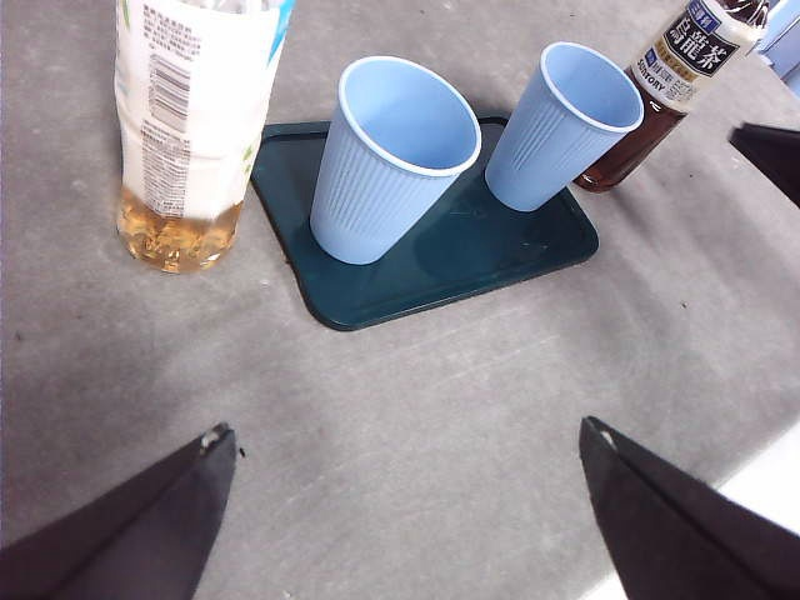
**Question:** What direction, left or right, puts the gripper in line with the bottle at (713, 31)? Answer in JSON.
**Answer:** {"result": "right"}

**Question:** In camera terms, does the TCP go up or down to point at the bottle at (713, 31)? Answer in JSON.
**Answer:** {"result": "up"}

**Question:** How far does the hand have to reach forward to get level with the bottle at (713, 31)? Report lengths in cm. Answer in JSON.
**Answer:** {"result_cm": 32.0}

